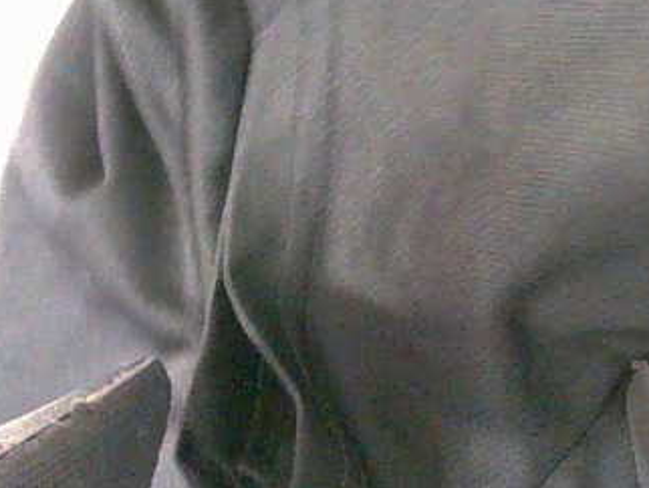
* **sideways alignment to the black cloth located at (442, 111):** right: 0.008 metres
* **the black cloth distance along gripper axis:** 0.021 metres
